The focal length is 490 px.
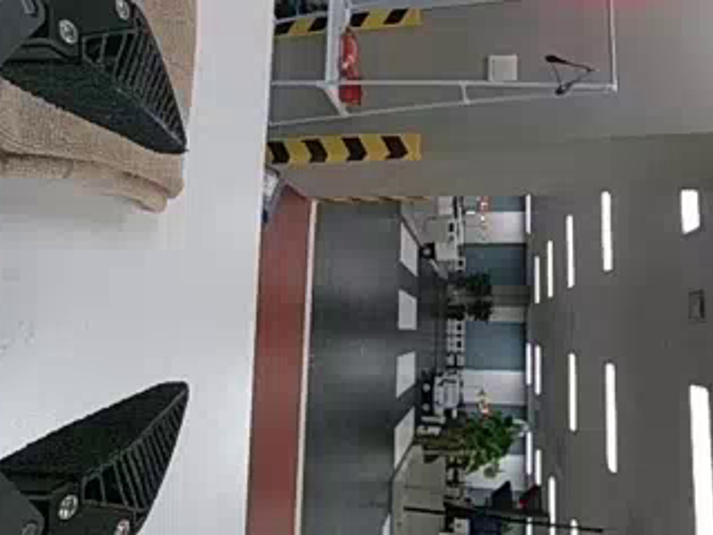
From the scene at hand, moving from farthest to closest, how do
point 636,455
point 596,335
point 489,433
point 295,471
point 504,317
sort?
point 504,317, point 489,433, point 596,335, point 636,455, point 295,471

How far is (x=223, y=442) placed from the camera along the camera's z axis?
1.657ft

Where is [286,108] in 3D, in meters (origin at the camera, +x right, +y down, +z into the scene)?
(-0.333, -0.761, 2.318)

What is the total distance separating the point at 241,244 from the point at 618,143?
197.0 centimetres

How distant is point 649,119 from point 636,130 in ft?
0.225

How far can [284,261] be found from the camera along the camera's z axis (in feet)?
9.615

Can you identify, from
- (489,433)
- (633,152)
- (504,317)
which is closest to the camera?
(633,152)

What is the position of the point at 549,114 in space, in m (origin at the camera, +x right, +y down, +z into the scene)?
(0.824, -0.652, 2.026)

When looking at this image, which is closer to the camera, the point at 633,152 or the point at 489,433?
the point at 633,152

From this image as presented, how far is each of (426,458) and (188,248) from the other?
8886mm

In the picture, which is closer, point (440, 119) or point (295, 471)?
point (440, 119)

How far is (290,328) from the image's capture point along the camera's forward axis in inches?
118.98

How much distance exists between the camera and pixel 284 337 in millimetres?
2953

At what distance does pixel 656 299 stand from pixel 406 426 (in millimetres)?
4158

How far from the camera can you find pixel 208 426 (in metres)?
0.478

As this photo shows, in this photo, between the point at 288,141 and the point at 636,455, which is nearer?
the point at 288,141

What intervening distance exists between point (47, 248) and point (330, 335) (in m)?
3.512

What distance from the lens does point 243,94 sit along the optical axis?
535mm

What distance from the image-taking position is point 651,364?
4466 mm

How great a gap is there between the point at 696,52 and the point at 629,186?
2.456 ft

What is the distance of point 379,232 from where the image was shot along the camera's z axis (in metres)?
5.450

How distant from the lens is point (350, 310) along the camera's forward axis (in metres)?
4.332

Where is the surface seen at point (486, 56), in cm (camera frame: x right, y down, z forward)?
(58.2, -94.0, 212.5)
